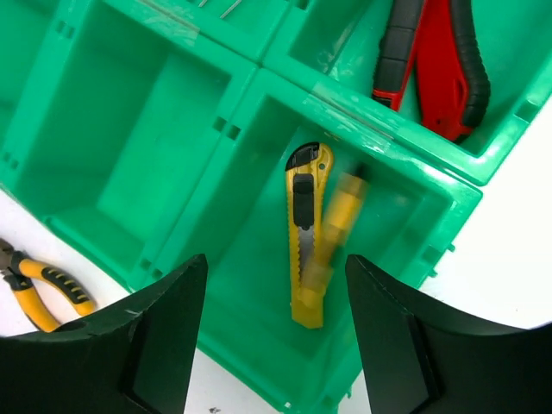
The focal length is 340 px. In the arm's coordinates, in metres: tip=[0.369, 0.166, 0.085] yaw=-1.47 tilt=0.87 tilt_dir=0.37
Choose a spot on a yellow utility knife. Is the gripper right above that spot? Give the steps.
Yellow utility knife: at (309, 164)
Where the gripper would land: (314, 241)
Offset right in the image ≈ -0.002 m
Offset up in the image ≈ 0.052 m
Image right, in the arm's axes = (cos(yaw), sin(yaw)) = (cos(-1.47), sin(-1.47)) = (0.101, -0.995)
Image up, in the arm's axes = (-sin(yaw), cos(yaw)) = (0.995, 0.101)
Move = offset right × image right + offset up × image up = -0.002 × (0.101, -0.995) + 0.052 × (0.995, 0.101) = (0.052, 0.007) m
New position = tip + move = (0.369, 0.166) + (0.052, 0.007) = (0.421, 0.173) m
Distance to move = √(0.052² + 0.007²) = 0.052 m
Lined up (within 0.02 m)? 0.052 ≥ 0.02, so no
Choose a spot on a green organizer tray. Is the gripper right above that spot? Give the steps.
Green organizer tray: at (302, 368)
Where the gripper would land: (314, 241)
Offset right in the image ≈ -0.008 m
Offset up in the image ≈ -0.088 m
Image right, in the arm's axes = (cos(yaw), sin(yaw)) = (cos(-1.47), sin(-1.47)) = (0.101, -0.995)
Image up, in the arm's axes = (-sin(yaw), cos(yaw)) = (0.995, 0.101)
Move = offset right × image right + offset up × image up = -0.008 × (0.101, -0.995) + (-0.088) × (0.995, 0.101) = (-0.088, -0.001) m
New position = tip + move = (0.369, 0.166) + (-0.088, -0.001) = (0.281, 0.165) m
Distance to move = √((-0.088)² + (-0.001)²) = 0.088 m
Lined up (within 0.02 m)? 0.088 ≥ 0.02, so no
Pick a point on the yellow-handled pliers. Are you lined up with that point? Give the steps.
Yellow-handled pliers: at (18, 269)
Where the gripper would land: (314, 241)
Offset right in the image ≈ -0.265 m
Offset up in the image ≈ -0.029 m
Image right, in the arm's axes = (cos(yaw), sin(yaw)) = (cos(-1.47), sin(-1.47)) = (0.101, -0.995)
Image up, in the arm's axes = (-sin(yaw), cos(yaw)) = (0.995, 0.101)
Move = offset right × image right + offset up × image up = -0.265 × (0.101, -0.995) + (-0.029) × (0.995, 0.101) = (-0.056, 0.261) m
New position = tip + move = (0.369, 0.166) + (-0.056, 0.261) = (0.313, 0.427) m
Distance to move = √((-0.056)² + 0.261²) = 0.267 m
Lined up (within 0.02 m)? 0.267 ≥ 0.02, so no
